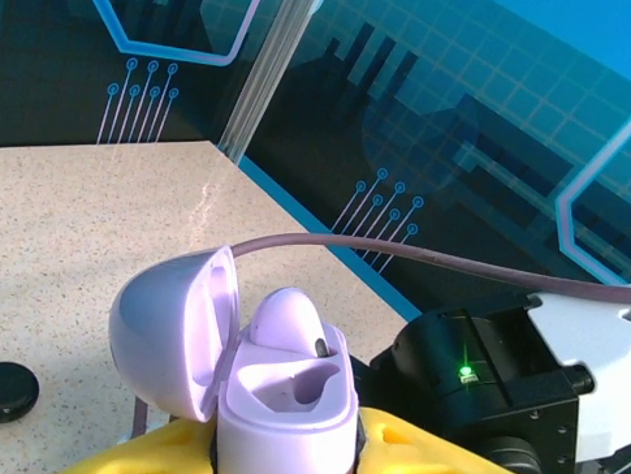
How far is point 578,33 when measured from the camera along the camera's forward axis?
650mm

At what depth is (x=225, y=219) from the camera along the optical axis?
0.734 meters

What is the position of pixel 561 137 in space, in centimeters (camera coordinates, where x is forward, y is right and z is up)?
(67.7, 31.5, 12.7)

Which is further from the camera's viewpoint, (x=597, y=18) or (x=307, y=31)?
(x=307, y=31)

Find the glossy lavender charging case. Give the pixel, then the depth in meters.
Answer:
(284, 438), 0.065 meters

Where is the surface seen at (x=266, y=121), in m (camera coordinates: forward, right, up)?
(0.924, -0.091, 0.208)

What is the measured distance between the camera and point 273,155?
92.7cm

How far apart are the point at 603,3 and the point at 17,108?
2.342 feet

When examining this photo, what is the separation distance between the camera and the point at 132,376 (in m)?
0.077

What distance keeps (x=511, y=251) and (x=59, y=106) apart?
643 millimetres

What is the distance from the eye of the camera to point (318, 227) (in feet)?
2.892

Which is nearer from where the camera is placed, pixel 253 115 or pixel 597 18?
pixel 597 18

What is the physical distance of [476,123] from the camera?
28.76 inches

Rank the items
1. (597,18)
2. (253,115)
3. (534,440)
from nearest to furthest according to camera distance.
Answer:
(534,440) < (597,18) < (253,115)

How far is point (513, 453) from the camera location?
0.646 feet

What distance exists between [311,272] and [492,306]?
49.5cm

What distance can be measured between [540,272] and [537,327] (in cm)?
53.2

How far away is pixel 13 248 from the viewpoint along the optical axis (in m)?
0.490
